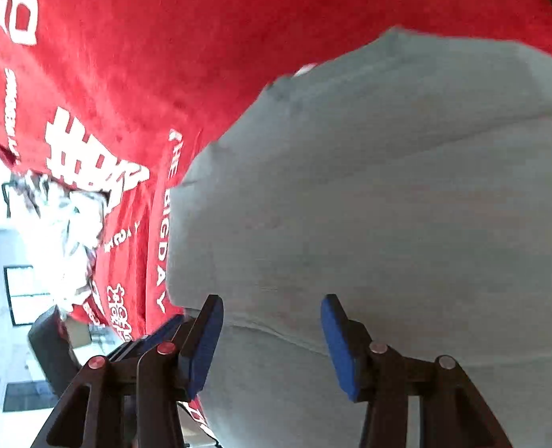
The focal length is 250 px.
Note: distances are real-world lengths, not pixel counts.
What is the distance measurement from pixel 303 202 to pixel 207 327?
13.0 cm

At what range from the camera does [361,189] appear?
6.59 inches

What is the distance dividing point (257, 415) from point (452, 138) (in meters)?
0.292

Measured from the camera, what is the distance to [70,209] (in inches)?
24.94

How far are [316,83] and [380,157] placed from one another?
99 millimetres

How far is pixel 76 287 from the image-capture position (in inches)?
27.52

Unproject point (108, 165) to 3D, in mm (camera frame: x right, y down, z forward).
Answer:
(-421, -155, 506)

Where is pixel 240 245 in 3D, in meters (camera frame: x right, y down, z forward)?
(-0.034, 0.021, 0.237)

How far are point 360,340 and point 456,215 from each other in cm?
10.2

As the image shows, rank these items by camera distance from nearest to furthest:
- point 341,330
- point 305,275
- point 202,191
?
point 341,330 < point 305,275 < point 202,191

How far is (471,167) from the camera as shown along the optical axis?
11.6cm

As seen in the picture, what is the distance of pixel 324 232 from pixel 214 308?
0.103 m

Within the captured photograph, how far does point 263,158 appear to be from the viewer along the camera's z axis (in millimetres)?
235

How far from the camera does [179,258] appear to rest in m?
0.308

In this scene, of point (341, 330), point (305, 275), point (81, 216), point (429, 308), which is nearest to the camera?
point (341, 330)

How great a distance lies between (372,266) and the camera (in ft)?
0.506

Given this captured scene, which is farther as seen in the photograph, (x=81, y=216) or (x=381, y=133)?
(x=81, y=216)

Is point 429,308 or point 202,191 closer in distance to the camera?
point 429,308

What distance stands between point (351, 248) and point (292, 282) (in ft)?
0.186

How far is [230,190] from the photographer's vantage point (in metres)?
0.259

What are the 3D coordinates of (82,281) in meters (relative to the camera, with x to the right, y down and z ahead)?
(-0.752, 0.212, 0.718)

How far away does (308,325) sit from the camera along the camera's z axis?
17.7 cm

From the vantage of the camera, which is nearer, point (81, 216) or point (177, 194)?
point (177, 194)
